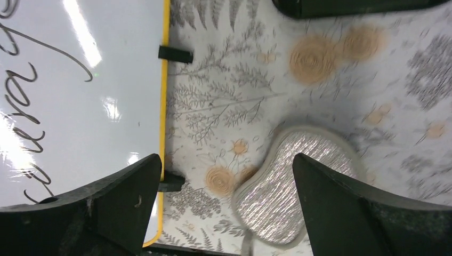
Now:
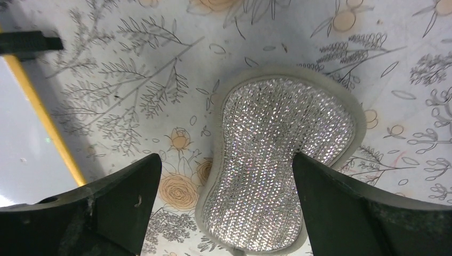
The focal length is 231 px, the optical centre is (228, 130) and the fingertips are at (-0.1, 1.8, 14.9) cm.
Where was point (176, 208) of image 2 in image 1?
[212, 192]
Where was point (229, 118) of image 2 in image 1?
[282, 147]
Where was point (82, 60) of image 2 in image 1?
[200, 74]
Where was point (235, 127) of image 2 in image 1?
[284, 154]
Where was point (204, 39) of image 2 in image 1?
[287, 94]
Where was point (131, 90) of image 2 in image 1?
[223, 104]
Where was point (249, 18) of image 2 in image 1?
[319, 94]
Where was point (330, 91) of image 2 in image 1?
[350, 155]
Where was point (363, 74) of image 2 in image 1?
[374, 152]
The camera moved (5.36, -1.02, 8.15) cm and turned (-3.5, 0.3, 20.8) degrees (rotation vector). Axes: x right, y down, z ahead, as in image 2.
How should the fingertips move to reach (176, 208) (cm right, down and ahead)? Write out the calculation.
Match in image 1: (212, 192)
Lens distortion: small
Without the rotation = (212, 192) rotated by (3.5, -0.3, -20.8) degrees = (231, 179)
Shift in x = 231 − 176 = 55 px
Pixels from centre = 231 − 228 = 3 px
Depth = (focal length × move right − pixels from centre × move ahead) ÷ shift = (231 × 5.36 − 3 × 8.15) ÷ 55 = (1238.16 − 24.45) ÷ 55 = 1213.71 ÷ 55 = 22.1 cm
Right of the camera = (x − centre x) × depth ÷ focal length = (176 − 228) × 22.1 ÷ 231 = -5.0 cm
Down from the camera = (y − centre y) × depth ÷ focal length = (208 − 130) × 22.1 ÷ 231 = 7.5 cm
Offset = (right, down, depth) − fingertips = (-5.0, 7.5, 22.1) − (-0.1, 1.8, 14.9) = (-4.9, 5.7, 7.2) cm
Would closing now pinch that exact spot? no
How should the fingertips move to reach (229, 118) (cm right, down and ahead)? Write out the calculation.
Match in image 1: (282, 147)
Lens distortion: small
Without the rotation = (282, 147) rotated by (3.5, -0.3, -20.8) degrees = (281, 113)
Shift in x = 281 − 229 = 52 px
Pixels from centre = 281 − 228 = 53 px
Depth = (focal length × move right − pixels from centre × move ahead) ÷ shift = (231 × 5.36 − 53 × 8.15) ÷ 52 = (1238.16 − 431.95) ÷ 52 = 806.21 ÷ 52 = 15.5 cm
Right of the camera = (x − centre x) × depth ÷ focal length = (229 − 228) × 15.5 ÷ 231 = 0.1 cm
Down from the camera = (y − centre y) × depth ÷ focal length = (118 − 130) × 15.5 ÷ 231 = -0.8 cm
Offset = (right, down, depth) − fingertips = (0.1, -0.8, 15.5) − (-0.1, 1.8, 14.9) = (0.2, -2.6, 0.6) cm
Would closing now pinch that exact spot? no
